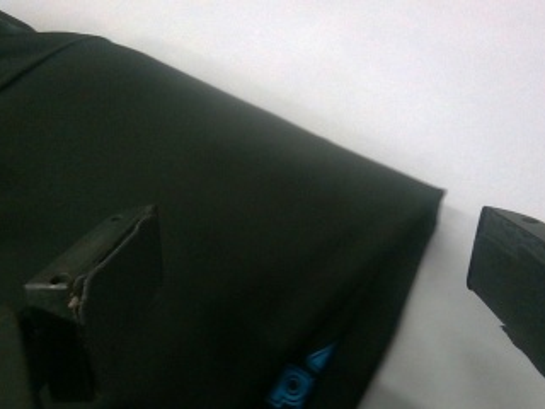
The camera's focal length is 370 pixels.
The depth at the small blue logo at column 300, row 384 is 0.084 m.
Out of pixel column 109, row 169 and pixel column 397, row 217, the one further from the camera is pixel column 109, row 169.
The camera sees pixel column 355, row 321 at a depth of 0.092 m.
